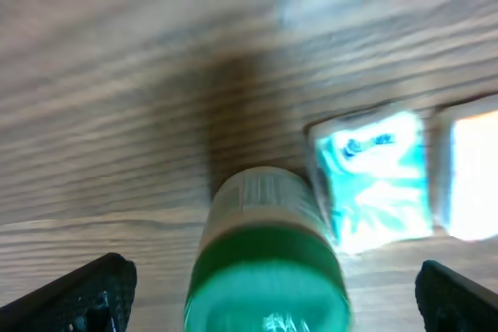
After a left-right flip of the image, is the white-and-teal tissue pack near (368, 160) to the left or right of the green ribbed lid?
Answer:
left
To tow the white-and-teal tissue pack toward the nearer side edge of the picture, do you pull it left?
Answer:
no
